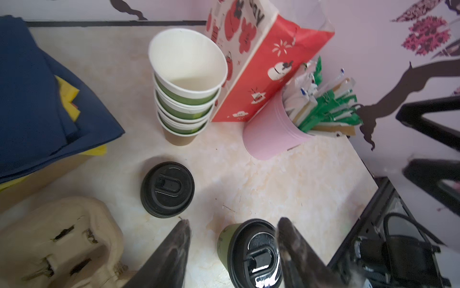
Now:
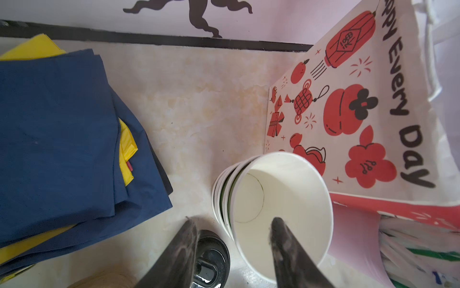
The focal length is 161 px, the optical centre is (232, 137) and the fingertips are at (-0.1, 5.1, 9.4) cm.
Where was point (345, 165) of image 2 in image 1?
[239, 50]
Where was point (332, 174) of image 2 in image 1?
[236, 62]
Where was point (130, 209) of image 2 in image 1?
[81, 137]
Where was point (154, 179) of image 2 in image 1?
[101, 113]
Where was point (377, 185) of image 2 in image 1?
[251, 44]
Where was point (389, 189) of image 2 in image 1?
[255, 39]
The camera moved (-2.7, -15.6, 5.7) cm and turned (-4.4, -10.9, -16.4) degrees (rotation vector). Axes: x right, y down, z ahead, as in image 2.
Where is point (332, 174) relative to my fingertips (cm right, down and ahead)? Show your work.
Same point in image 1: (236, 62)
Lens distortion: small, but non-square pixels can throw off triangulation
Depth by eye ≈ 18.2 cm
Right of the camera ≈ 11.3 cm
Down from the camera ≈ 4.0 cm
Offset = (right, down, depth) - fingertips = (11.3, 4.0, 18.2) - (-0.1, 5.1, 9.4) = (11.4, -1.1, 8.8) cm
Between the fingers? no
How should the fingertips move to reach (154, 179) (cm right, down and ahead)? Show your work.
Same point in image 1: (101, 113)
Lens distortion: small
Corrected for the turn = (101, 113) rotated by (4.4, 10.9, 16.4) degrees = (155, 75)
Shift in y = 75 - 179 = -104 px
Pixels from centre = 75 - 137 = -62 px
Depth = (focal length * move down - pixels from centre * move ahead) / shift = (161 * (-15.6) - (-62) * 5.7) / (-104) = (-2511.6 - (-353.4)) / (-104) = -2158.2 / (-104) = 20.8 cm
Right of the camera ≈ -10.1 cm
Down from the camera ≈ 5.1 cm
Offset = (right, down, depth) - fingertips = (-10.1, 5.1, 20.8) - (-0.1, 5.1, 9.4) = (-10.0, 0.0, 11.4) cm
Between the fingers? no
